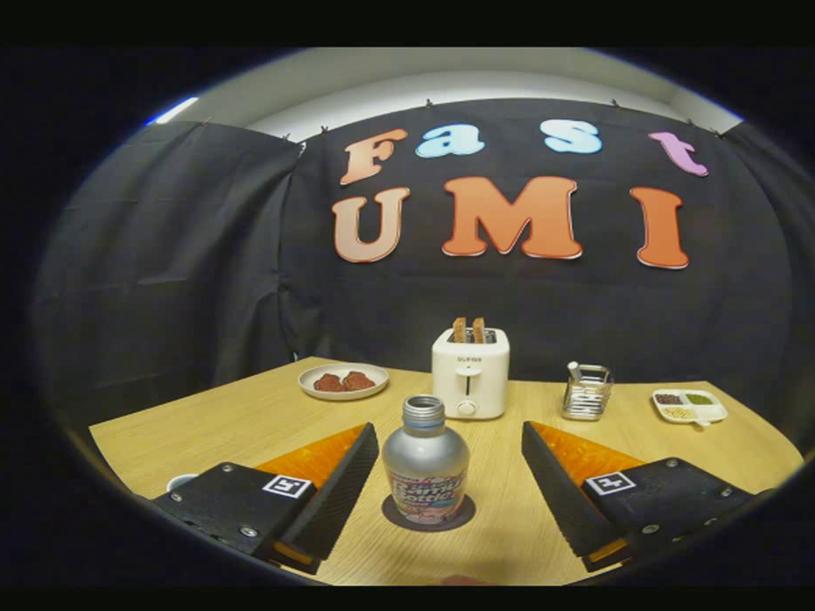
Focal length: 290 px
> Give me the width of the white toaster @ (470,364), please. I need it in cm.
13.1
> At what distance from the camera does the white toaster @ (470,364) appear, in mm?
475
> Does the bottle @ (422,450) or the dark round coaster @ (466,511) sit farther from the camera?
dark round coaster
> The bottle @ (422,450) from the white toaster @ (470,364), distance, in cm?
28.3
